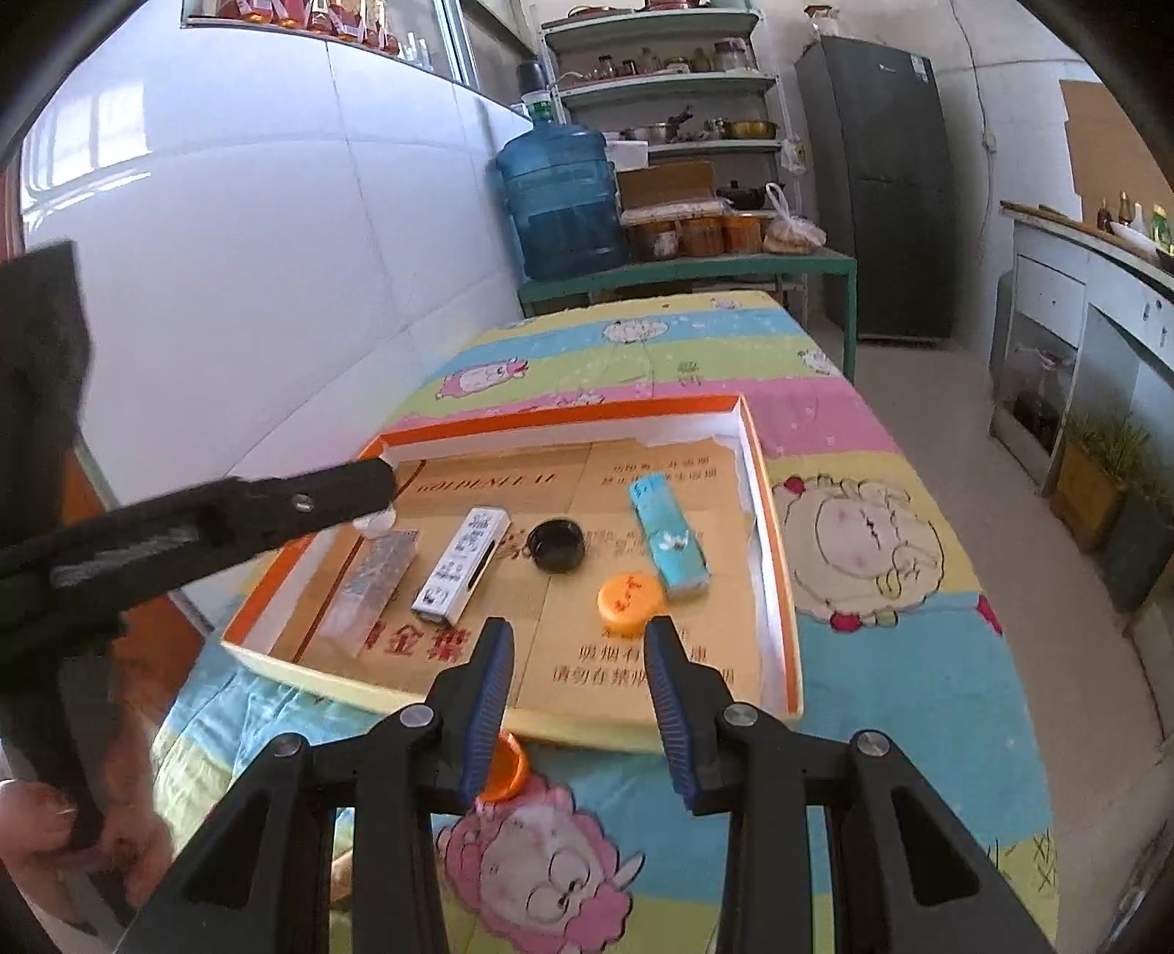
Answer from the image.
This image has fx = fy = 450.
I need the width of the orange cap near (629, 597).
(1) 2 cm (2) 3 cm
(2)
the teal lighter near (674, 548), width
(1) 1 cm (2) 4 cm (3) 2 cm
(3)
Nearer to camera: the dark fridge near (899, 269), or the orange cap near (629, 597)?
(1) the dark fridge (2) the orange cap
(2)
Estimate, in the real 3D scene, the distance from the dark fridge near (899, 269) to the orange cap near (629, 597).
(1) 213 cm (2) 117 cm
(1)
